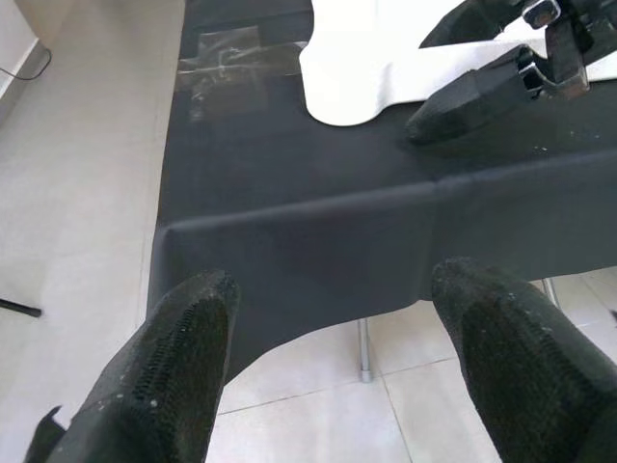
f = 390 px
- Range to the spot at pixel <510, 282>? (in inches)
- Around 3.0 in.
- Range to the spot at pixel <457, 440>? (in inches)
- Around 29.8 in.
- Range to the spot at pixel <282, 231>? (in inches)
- Around 10.6 in.
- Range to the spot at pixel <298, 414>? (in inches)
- Around 31.8 in.
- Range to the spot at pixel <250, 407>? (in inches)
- Around 32.3 in.
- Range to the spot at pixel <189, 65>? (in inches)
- Around 15.4 in.
